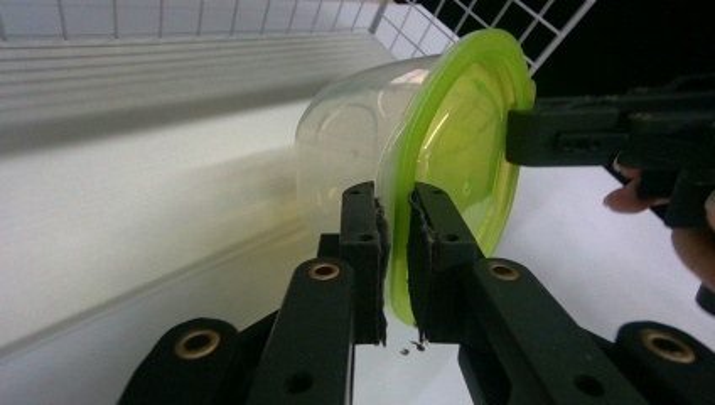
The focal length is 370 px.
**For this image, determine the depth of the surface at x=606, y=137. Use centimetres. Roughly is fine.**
approximately 14 cm

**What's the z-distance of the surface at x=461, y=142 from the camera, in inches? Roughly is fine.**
approximately 6 in

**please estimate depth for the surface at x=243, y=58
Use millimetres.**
approximately 255 mm

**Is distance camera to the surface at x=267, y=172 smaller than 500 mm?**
yes

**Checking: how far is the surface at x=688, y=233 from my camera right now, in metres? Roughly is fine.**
approximately 0.17 m

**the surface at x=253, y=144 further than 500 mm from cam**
no

